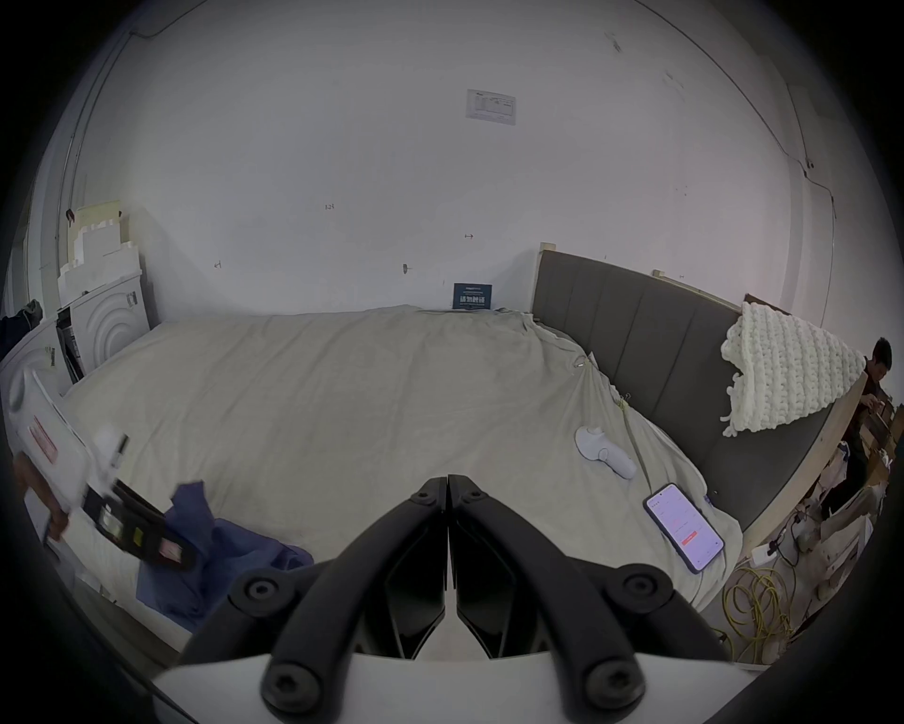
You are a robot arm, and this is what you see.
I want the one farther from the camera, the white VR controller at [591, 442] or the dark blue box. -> The dark blue box is deeper.
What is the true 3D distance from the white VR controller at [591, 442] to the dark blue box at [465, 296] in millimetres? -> Roughly 926 mm in a straight line.
